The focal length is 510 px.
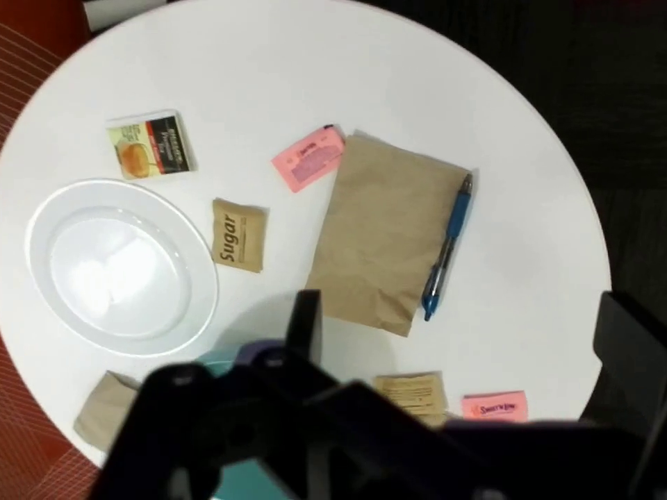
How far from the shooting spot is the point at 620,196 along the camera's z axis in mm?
1118

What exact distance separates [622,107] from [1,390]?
1305 mm

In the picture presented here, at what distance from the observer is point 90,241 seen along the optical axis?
18.90 inches

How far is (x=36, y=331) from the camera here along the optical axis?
53.2 cm

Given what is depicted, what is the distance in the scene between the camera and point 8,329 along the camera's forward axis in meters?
0.535

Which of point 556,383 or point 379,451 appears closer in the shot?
point 379,451

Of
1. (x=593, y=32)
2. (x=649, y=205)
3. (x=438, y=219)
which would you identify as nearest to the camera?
(x=438, y=219)

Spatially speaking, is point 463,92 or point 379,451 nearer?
point 379,451

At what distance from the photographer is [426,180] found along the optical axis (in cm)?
41.4

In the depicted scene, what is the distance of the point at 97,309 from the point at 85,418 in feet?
0.471

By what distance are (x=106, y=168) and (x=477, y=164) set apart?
0.315 meters

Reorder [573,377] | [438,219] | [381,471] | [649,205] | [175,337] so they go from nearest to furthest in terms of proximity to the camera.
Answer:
[381,471] < [438,219] < [573,377] < [175,337] < [649,205]

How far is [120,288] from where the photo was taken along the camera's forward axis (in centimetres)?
49.6

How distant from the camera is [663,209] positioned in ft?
3.669

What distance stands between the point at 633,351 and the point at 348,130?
12.26 inches

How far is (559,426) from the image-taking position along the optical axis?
0.094 metres

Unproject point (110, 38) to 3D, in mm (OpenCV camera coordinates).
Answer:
(-173, -166, 410)

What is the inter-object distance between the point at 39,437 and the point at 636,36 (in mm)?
1365

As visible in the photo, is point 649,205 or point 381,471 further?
point 649,205

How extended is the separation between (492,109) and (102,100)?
1.034ft

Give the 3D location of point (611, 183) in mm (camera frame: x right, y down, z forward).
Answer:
(622, -149, 1110)

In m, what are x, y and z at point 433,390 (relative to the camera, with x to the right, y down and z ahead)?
(0.098, 0.136, 0.489)

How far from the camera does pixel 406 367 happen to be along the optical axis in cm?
48.9
